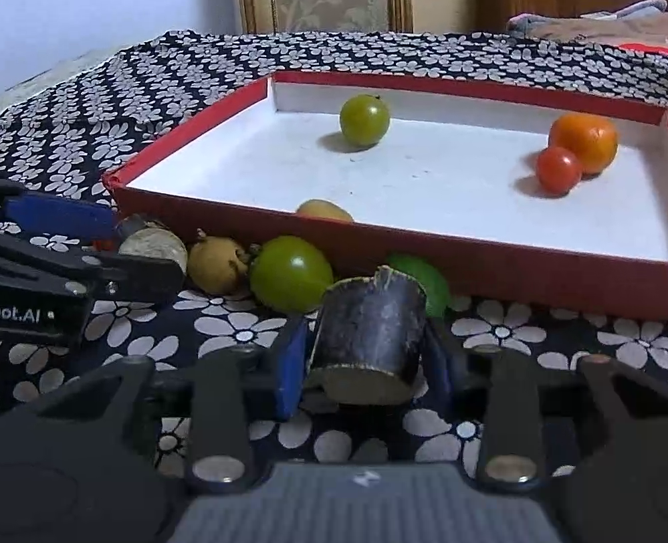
Question: Would you say the green tomato at (364, 121) is behind the red tomato at (558, 170), depth-wise, from the camera's view?
(1) Yes
(2) No
Answer: 1

Question: How distant is the green tomato at (364, 121) from the red tomato at (558, 170)?
(1) 3 centimeters
(2) 13 centimeters
(3) 5 centimeters
(4) 8 centimeters
Answer: 2

Question: Tell me whether point (424, 55) is closer to the camera than point (634, 479).
(1) Yes
(2) No
Answer: 2

Question: What's the depth to point (594, 208)?
(1) 25 centimeters
(2) 13 centimeters
(3) 47 centimeters
Answer: 1

Question: Judging by depth only, is point (516, 122) nearer to the viewer than point (572, 340)?
(1) No
(2) Yes
Answer: 1

Question: What's the z-distance of point (128, 435) from the camera?
(1) 7 centimeters
(2) 4 centimeters
Answer: 1

Question: So how far away from us is point (620, 45) in this picture?
(1) 88 centimeters
(2) 140 centimeters
(3) 222 centimeters
Answer: 1

